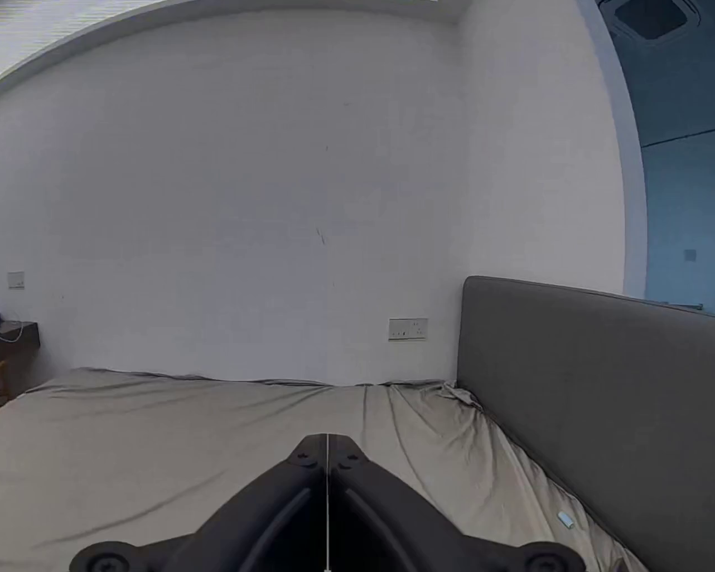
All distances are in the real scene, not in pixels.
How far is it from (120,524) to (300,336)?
101.3 cm

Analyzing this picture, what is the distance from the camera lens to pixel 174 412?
957mm

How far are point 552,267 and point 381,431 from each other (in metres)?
0.759

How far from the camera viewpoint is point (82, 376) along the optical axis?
1.102 metres

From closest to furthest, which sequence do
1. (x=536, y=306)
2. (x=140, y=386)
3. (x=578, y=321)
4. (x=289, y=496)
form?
1. (x=289, y=496)
2. (x=578, y=321)
3. (x=536, y=306)
4. (x=140, y=386)

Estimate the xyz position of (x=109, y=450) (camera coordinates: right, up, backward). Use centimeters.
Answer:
(-72.0, -47.7, -64.7)

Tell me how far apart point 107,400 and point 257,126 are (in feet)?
4.331

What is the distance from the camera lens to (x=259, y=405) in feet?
3.626

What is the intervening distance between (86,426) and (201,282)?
761 mm

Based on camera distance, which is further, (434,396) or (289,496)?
(434,396)

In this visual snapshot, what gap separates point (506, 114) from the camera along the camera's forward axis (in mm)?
1059

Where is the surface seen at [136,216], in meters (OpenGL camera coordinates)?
(-0.999, 0.338, -1.200)

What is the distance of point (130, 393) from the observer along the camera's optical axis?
1042 mm

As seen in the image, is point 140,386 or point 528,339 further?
point 140,386

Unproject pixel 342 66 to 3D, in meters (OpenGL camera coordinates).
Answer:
(-0.045, 1.028, -1.265)

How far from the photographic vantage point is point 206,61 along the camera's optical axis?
1.174 m

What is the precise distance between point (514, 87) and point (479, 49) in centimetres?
40.4

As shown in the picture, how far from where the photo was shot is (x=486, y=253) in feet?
4.265

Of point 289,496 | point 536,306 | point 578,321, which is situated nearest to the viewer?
point 289,496

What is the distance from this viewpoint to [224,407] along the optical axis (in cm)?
105.6

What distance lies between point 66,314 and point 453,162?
2075 millimetres

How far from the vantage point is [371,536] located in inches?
2.39

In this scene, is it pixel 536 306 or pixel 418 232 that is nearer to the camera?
pixel 536 306
